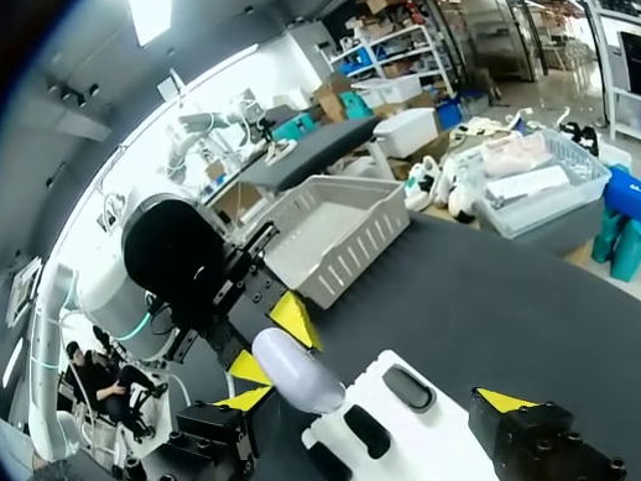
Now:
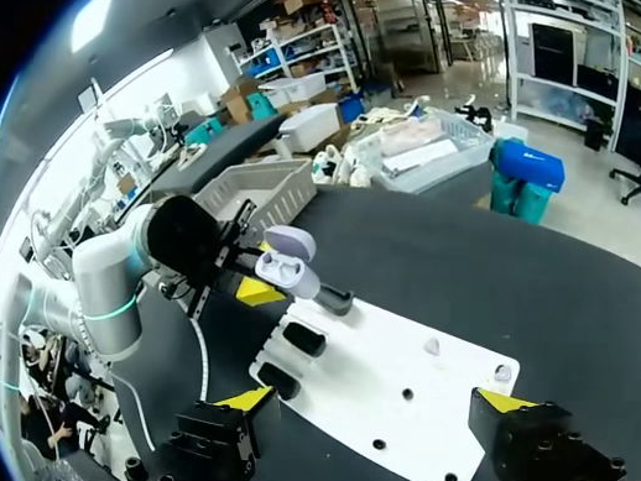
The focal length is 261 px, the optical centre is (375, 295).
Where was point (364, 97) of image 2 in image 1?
[461, 102]
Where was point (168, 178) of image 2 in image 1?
[256, 171]
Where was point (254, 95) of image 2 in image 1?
[347, 94]
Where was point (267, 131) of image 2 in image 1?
[360, 134]
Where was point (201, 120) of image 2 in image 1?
[292, 115]
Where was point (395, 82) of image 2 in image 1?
[491, 89]
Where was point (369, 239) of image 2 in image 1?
[467, 303]
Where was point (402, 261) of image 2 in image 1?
[503, 346]
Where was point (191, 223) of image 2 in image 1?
moved
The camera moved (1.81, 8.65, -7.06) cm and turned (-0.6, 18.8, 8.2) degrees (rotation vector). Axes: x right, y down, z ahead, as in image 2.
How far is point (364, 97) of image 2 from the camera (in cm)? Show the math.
Match in image 1: (461, 102)
Lens distortion: too large to triangulate
Depth ≈ 267.7 cm
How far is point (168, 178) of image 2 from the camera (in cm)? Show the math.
Match in image 1: (256, 171)
Lens distortion: too large to triangulate
Depth ≈ 126.4 cm
